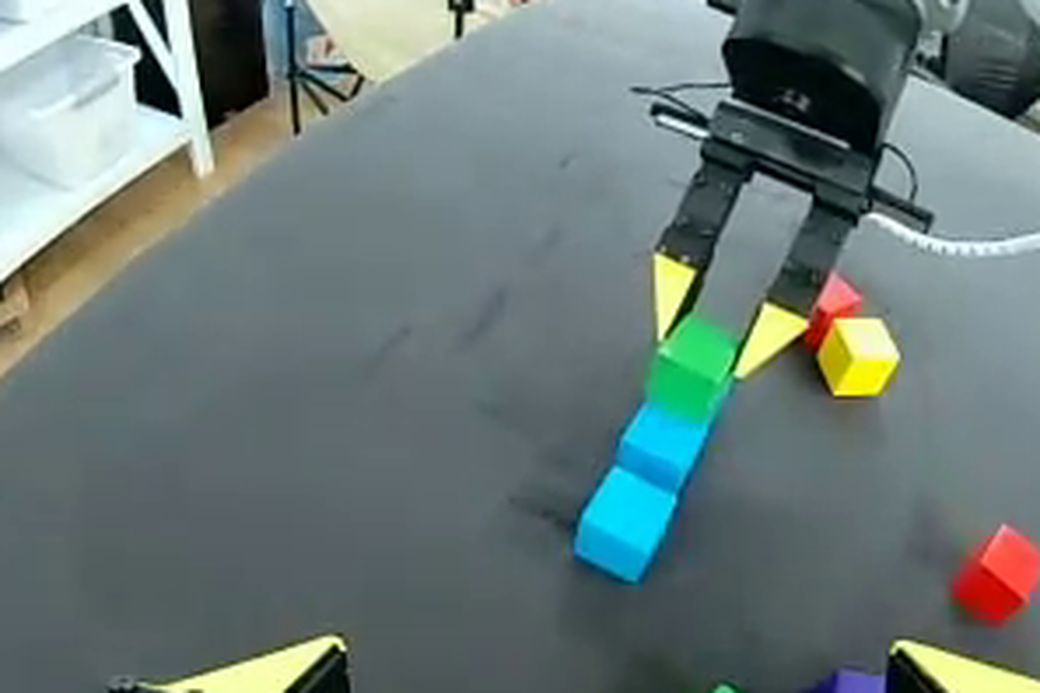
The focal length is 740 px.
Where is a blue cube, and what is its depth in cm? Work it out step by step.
Position in the image: (625, 523)
Endpoints: (601, 569), (644, 484)
Apparent size = sqrt((644 - 601)^2 + (569 - 484)^2) = 95 px
True size ≈ 3.9 cm
Distance from the camera = focal length * true size / apparent size = 740 * 3.9 / 95 = 30.4 cm
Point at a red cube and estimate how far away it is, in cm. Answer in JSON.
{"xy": [1006, 568], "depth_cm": 29.6}
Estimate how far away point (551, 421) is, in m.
0.351
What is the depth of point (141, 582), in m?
0.258
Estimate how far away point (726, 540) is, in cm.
32.2
